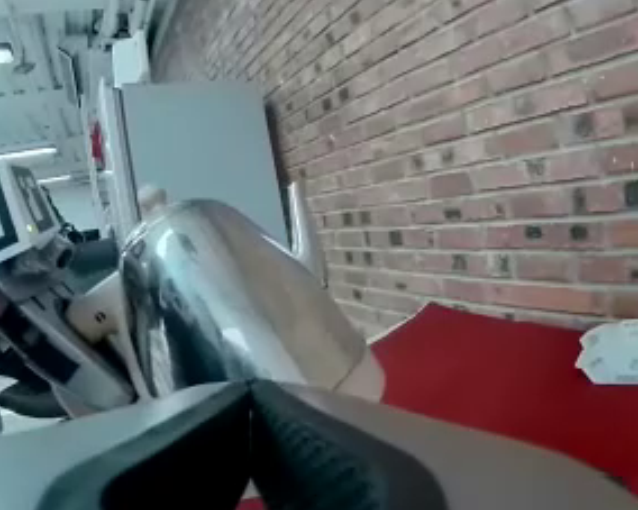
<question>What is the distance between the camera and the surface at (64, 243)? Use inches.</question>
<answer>8.3</answer>
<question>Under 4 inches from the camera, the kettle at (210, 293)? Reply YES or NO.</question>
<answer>NO.</answer>
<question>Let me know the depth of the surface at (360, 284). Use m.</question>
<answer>1.047</answer>
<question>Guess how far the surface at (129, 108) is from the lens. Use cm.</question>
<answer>84.8</answer>
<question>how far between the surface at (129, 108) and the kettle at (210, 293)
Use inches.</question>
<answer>37.3</answer>
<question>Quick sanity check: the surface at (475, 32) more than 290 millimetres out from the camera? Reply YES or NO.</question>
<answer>YES.</answer>
